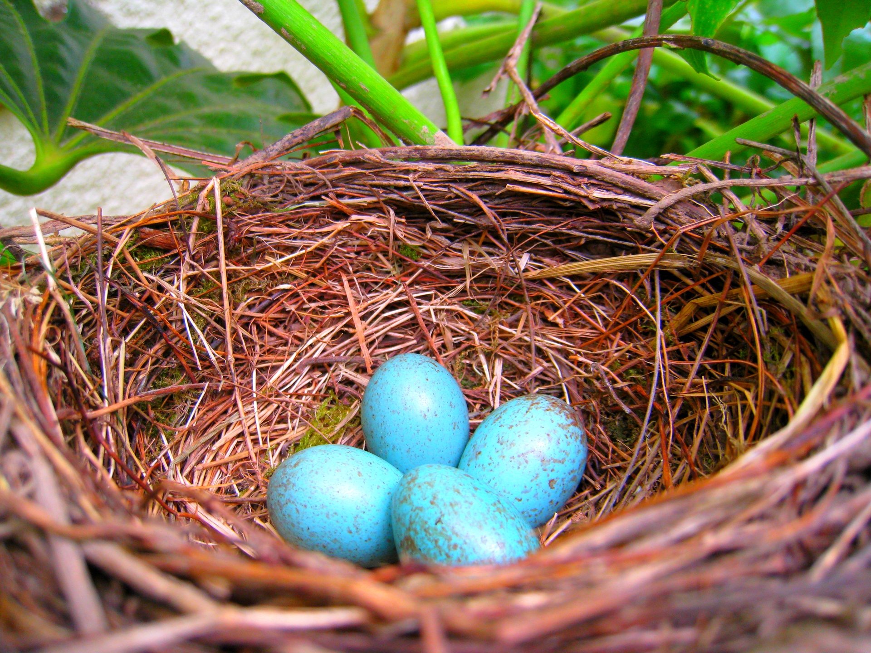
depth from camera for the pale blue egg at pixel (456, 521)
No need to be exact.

0.12 metres

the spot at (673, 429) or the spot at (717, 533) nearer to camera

The spot at (717, 533)

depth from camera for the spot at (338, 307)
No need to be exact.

0.17 metres

